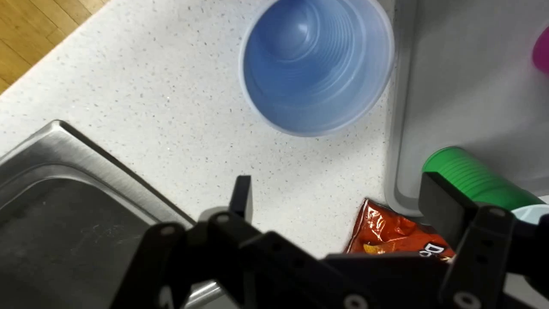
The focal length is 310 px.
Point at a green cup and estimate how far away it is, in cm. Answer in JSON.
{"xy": [485, 187], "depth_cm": 30.4}
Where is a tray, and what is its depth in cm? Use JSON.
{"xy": [472, 103], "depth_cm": 34.4}
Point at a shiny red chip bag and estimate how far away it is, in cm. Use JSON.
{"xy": [386, 233], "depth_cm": 39.7}
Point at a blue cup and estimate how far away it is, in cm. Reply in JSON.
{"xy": [317, 52], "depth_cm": 27.8}
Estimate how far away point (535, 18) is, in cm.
29.9
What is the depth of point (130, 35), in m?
0.271
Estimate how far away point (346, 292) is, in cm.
7.2
